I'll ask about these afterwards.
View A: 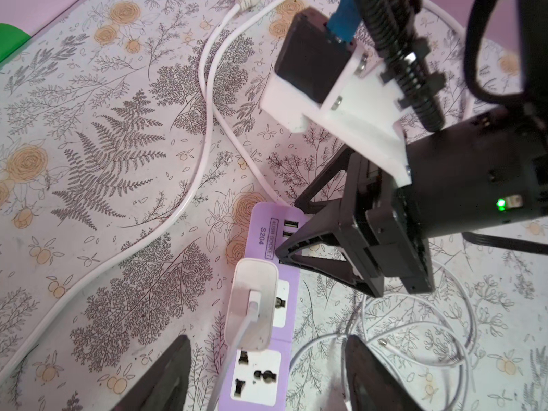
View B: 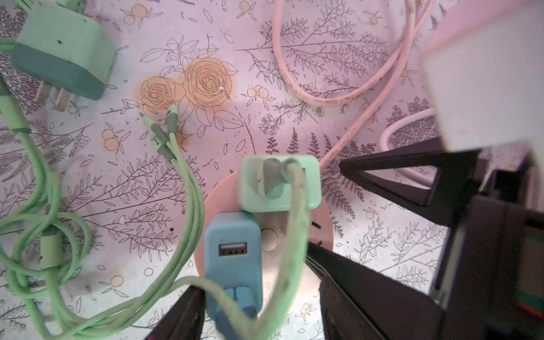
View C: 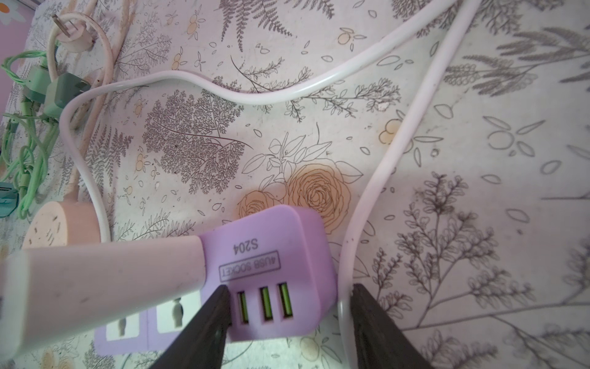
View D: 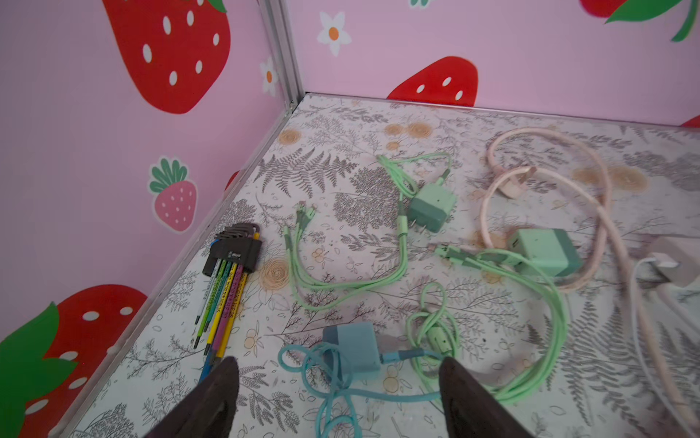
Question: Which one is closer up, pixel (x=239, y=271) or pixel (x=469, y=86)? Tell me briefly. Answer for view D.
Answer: Pixel (x=239, y=271) sits closer.

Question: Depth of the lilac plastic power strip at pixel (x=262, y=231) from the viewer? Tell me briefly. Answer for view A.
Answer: Estimated at 20.5 cm.

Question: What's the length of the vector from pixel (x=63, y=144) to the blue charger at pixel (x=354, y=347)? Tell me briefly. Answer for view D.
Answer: Just about 30.8 cm.

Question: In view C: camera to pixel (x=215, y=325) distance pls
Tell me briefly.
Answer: 7.6 cm from the camera.

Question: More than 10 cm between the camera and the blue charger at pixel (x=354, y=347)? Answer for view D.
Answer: Yes.

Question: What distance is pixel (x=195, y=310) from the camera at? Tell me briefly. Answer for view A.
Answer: Somewhere near 20.2 cm.

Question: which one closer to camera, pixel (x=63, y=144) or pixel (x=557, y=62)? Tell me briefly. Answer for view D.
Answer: Going with pixel (x=63, y=144).

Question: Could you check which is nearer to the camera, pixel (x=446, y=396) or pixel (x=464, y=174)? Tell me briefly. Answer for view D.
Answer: Pixel (x=446, y=396) is closest.

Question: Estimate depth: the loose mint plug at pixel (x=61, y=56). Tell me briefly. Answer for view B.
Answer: Approximately 12.2 cm.

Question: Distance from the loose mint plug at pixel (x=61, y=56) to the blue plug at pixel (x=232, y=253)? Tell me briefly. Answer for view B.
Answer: Somewhere around 16.0 cm.

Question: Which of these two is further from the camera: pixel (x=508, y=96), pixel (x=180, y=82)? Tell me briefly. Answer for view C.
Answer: My answer is pixel (x=180, y=82).

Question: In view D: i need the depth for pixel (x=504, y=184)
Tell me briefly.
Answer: Somewhere near 28.5 cm.

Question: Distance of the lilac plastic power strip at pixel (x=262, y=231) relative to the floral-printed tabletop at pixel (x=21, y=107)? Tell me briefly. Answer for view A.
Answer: About 29.7 cm apart.

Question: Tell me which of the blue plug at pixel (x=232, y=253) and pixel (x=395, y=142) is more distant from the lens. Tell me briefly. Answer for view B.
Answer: Pixel (x=395, y=142) is deeper.

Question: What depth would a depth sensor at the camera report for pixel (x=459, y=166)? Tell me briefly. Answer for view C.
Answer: Somewhere near 9.2 cm.

